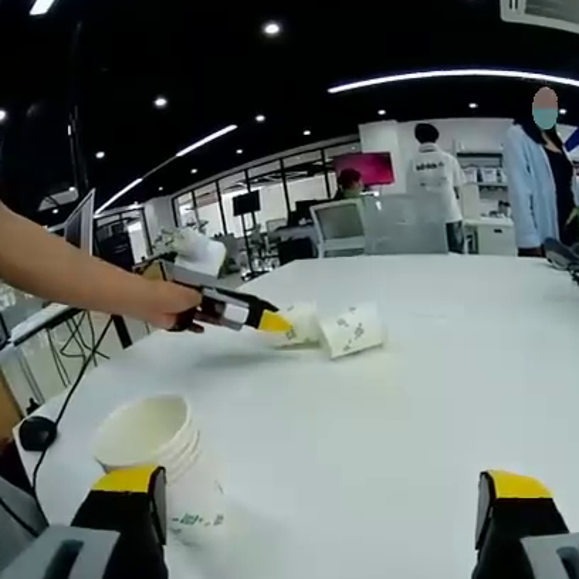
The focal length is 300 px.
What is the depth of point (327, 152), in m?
4.999
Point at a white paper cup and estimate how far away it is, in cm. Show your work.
Pixel: (351, 332)
Opposite edges: (324, 339), (379, 322)
Size in pixels = √((379 - 324)² + (339 - 322)²) = 58 px
Actual size ≈ 8.1 cm
Distance from the camera = focal length × actual size / size in pixels = 300 × 8.1 / 58 = 41.9 cm
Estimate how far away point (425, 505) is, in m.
0.188
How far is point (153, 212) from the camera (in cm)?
484.7
